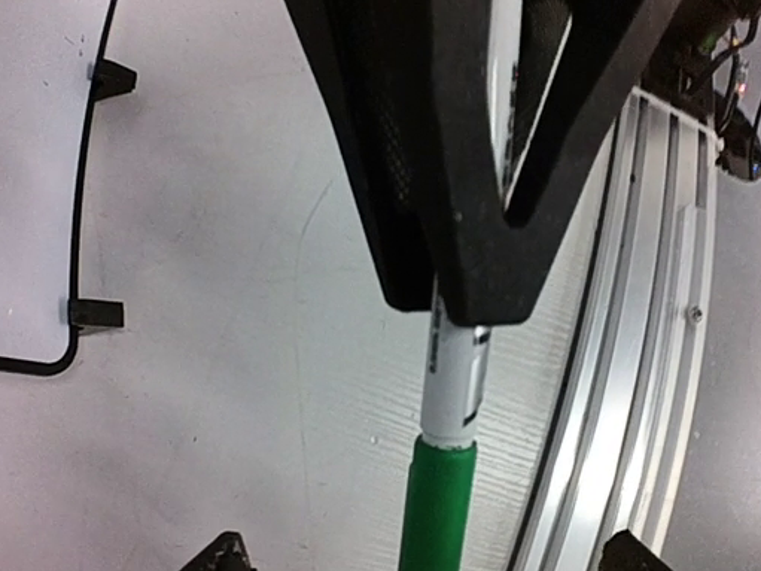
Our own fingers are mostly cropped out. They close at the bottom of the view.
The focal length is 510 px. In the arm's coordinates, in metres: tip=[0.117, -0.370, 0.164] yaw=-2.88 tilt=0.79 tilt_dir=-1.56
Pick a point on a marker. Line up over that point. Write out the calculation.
Marker: at (453, 377)
Spot straight below the gripper: (432, 557)
Offset right in the image ~ -0.004 m
Offset up in the image ~ 0.033 m
Image right, in the arm's axes = (cos(yaw), sin(yaw)) = (cos(-2.88), sin(-2.88)) = (-0.966, -0.259)
Image up, in the arm's axes = (-sin(yaw), cos(yaw)) = (0.259, -0.966)
Move = offset right * image right + offset up * image up = -0.004 * (-0.966, -0.259) + 0.033 * (0.259, -0.966) = (0.012, -0.031) m
Goal = tip + move = (0.117, -0.370) + (0.012, -0.031) = (0.129, -0.401) m
Distance to move = sqrt(0.012**2 + (-0.031)**2) = 0.033 m
Lined up before moving (within 0.02 m)? 0.033 >= 0.02, so no
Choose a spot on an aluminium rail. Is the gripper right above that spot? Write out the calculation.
Aluminium rail: at (638, 340)
Spot straight below the gripper: (432, 557)
Offset right in the image ~ 0.166 m
Offset up in the image ~ 0.087 m
Image right, in the arm's axes = (cos(yaw), sin(yaw)) = (cos(-2.88), sin(-2.88)) = (-0.966, -0.259)
Image up, in the arm's axes = (-sin(yaw), cos(yaw)) = (0.259, -0.966)
Move = offset right * image right + offset up * image up = 0.166 * (-0.966, -0.259) + 0.087 * (0.259, -0.966) = (-0.138, -0.127) m
Goal = tip + move = (0.117, -0.370) + (-0.138, -0.127) = (-0.021, -0.497) m
Distance to move = sqrt((-0.138)**2 + (-0.127)**2) = 0.188 m
Lined up (within 0.02 m)? 0.188 >= 0.02, so no
